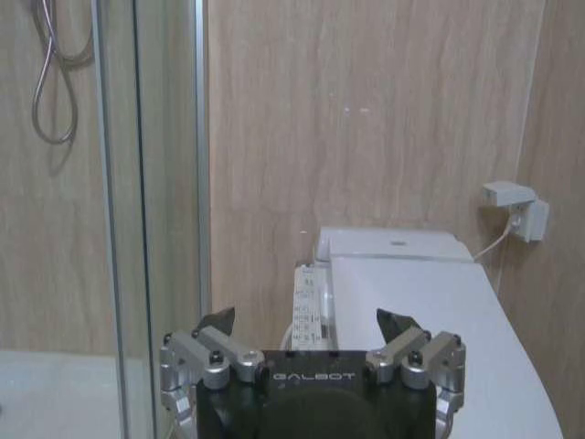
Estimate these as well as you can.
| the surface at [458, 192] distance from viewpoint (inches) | 39.8 |
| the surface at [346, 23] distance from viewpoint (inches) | 36.7 |
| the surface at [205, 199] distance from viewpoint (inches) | 39.8 |
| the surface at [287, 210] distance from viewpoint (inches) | 40.6 |
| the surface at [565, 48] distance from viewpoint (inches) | 32.9 |
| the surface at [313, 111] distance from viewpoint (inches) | 38.3 |
